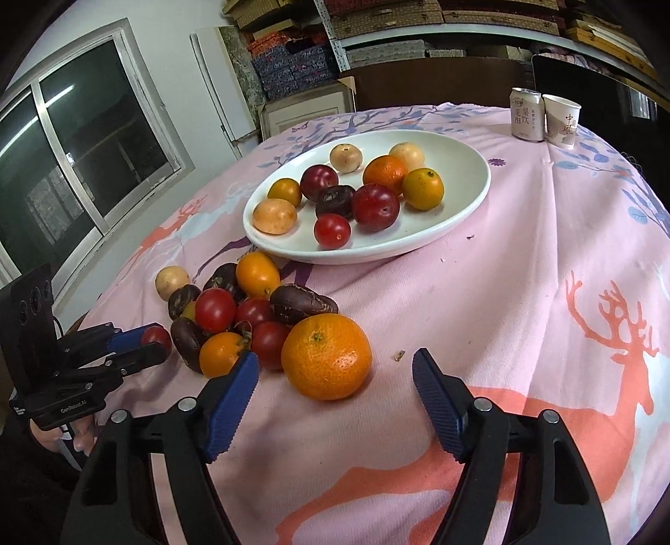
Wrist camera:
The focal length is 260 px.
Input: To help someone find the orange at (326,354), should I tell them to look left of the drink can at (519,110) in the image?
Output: Yes
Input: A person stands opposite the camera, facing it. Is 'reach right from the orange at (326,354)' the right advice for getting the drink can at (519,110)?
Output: No
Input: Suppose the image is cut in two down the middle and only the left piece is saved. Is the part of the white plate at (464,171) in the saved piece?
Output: No
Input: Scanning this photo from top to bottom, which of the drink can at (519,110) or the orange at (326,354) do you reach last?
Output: The orange
